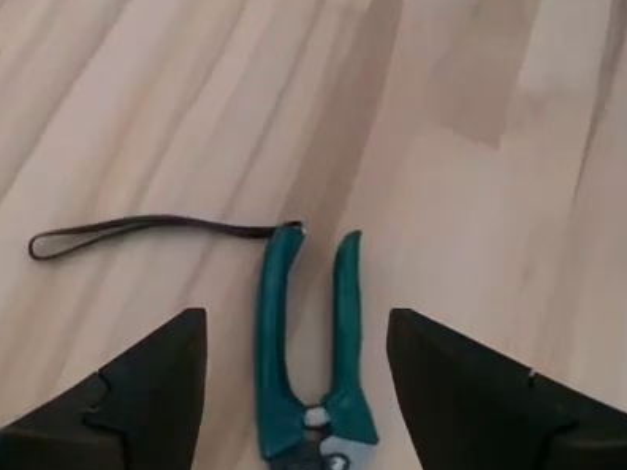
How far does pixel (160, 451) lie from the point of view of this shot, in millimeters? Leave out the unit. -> 70
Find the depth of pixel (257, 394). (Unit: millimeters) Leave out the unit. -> 211
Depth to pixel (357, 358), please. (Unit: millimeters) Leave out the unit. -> 221
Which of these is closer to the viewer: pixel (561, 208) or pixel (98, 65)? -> pixel (98, 65)
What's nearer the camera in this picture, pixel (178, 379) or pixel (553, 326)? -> pixel (178, 379)
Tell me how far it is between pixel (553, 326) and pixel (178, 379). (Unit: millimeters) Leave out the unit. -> 228
